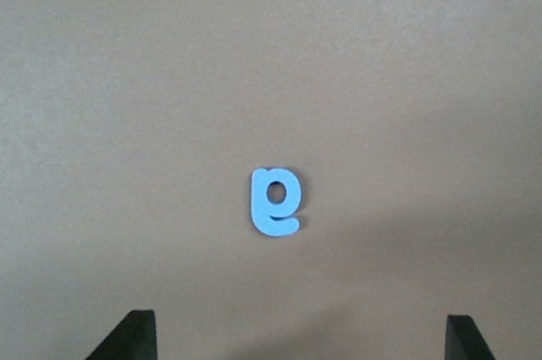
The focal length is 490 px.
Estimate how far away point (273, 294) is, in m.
0.246
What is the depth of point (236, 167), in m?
0.241
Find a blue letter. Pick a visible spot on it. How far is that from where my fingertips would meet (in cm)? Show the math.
Where the fingertips would meet: pixel (301, 338), depth ≈ 16.4 cm
Blue letter: pixel (273, 219), depth ≈ 23.7 cm
Forward = object depth − fingertip depth = 23.7 − 16.4 = 7.3 cm
Right of the fingertips ≈ -1.8 cm
Down from the fingertips ≈ -3.0 cm
Straight-line distance = √(forward² + right² + down²) = √(7.3² + (-1.8)² + (-3.0)²) = 8.1 cm
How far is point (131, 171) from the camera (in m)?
0.237
